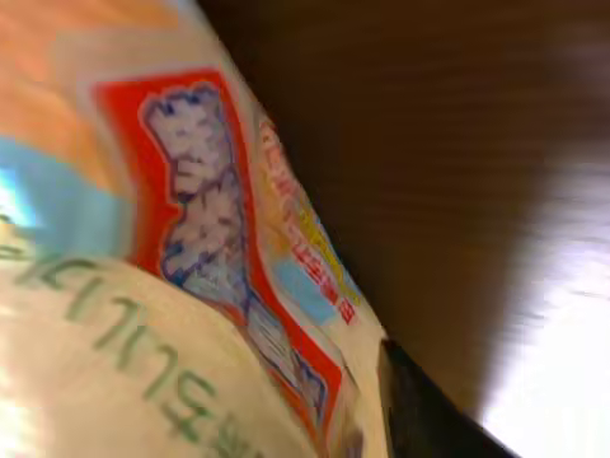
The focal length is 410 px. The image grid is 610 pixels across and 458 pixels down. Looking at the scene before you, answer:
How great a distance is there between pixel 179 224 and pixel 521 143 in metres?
0.072

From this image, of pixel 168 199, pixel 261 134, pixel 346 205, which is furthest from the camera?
pixel 346 205

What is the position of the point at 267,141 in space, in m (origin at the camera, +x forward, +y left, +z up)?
(0.105, 0.010, 0.022)

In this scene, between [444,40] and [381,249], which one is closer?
[444,40]

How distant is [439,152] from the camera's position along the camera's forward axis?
9.8cm

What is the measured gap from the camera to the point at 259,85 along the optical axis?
0.383 feet

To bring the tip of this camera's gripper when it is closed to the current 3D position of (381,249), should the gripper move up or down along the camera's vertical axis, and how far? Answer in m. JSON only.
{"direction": "up", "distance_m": 0.028}

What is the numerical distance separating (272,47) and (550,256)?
86 millimetres

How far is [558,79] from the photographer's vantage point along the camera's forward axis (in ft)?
0.255

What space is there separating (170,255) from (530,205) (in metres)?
0.078

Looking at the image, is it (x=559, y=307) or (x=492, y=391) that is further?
(x=492, y=391)

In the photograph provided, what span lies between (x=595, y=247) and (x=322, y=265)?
0.064m

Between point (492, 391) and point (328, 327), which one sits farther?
point (492, 391)

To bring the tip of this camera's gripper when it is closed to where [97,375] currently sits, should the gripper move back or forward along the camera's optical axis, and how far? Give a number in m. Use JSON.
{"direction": "back", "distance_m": 0.043}

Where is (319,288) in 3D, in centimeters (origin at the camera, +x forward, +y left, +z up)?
(11.1, -0.4, -1.6)

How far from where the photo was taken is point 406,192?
0.360ft

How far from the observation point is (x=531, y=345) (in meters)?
0.114

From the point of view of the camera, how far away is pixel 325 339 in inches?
4.12

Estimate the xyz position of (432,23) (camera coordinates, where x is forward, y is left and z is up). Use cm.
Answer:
(8.4, -2.6, 4.2)

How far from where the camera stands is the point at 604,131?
7.8 centimetres

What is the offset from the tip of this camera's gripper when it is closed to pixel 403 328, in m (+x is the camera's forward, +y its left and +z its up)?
(0.044, -0.035, 0.001)

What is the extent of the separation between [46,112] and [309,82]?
0.214 feet

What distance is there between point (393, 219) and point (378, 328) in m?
0.034

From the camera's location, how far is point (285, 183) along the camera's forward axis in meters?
0.111

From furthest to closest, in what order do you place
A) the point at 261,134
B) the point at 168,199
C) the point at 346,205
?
the point at 346,205, the point at 261,134, the point at 168,199

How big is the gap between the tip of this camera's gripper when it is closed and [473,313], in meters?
0.057

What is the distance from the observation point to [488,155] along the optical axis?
9.3 cm
